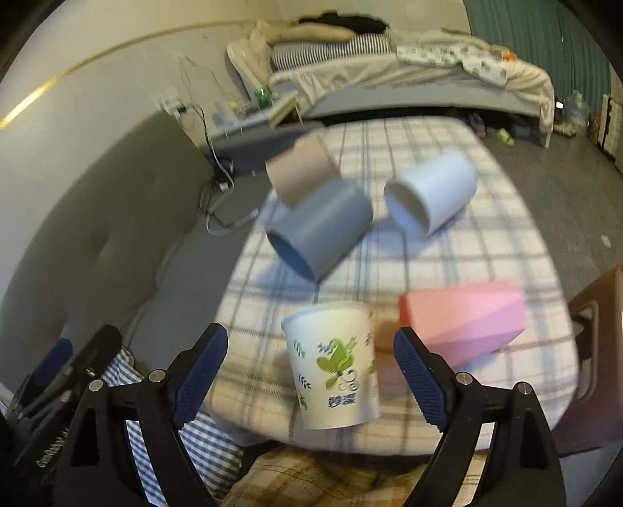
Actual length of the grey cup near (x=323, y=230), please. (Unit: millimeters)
around 115 mm
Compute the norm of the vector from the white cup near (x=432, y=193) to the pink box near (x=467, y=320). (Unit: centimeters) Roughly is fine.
around 13 cm
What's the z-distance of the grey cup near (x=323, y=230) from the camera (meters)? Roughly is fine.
around 0.22 m
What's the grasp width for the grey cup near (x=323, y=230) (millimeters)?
around 70 mm
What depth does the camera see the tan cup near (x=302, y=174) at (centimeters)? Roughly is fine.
around 29 cm
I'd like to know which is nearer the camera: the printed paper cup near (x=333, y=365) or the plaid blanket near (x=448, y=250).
the printed paper cup
